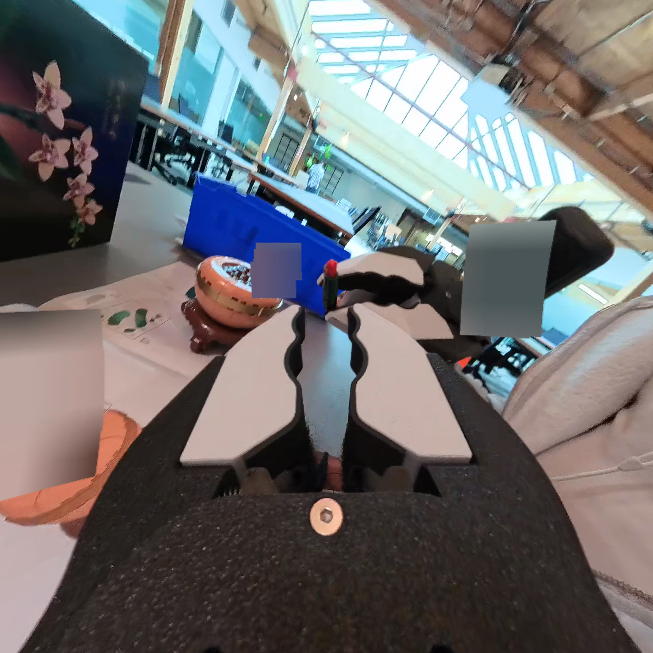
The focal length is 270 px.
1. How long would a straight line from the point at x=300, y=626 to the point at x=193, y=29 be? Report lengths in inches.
Approximately 266 inches.
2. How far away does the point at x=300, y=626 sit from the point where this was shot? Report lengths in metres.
Approximately 0.04 metres.
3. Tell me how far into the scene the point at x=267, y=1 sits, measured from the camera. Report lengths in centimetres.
Approximately 465 centimetres.
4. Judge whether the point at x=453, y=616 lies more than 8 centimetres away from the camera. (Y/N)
N.
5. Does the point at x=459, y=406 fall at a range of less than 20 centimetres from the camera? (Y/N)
Y.
